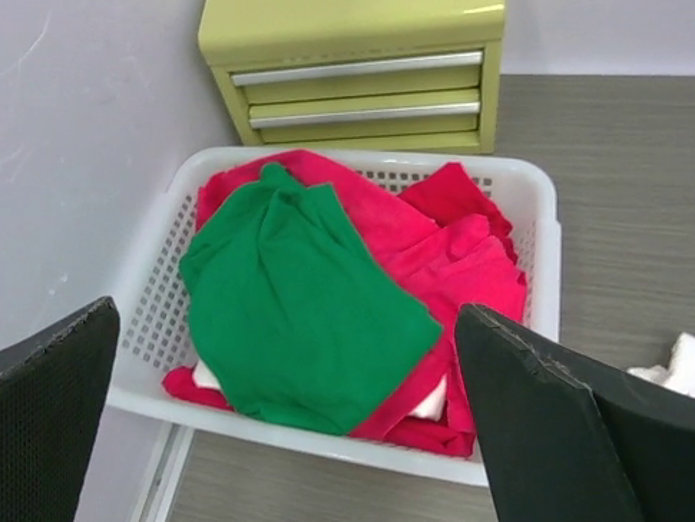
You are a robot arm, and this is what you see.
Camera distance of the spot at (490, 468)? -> 13.0 centimeters
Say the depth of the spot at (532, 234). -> 45.7 centimeters
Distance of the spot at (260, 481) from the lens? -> 47.9 centimeters
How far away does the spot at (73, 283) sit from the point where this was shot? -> 42.4 centimeters
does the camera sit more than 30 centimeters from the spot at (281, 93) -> yep
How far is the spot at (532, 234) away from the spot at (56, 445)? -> 40.9 centimeters
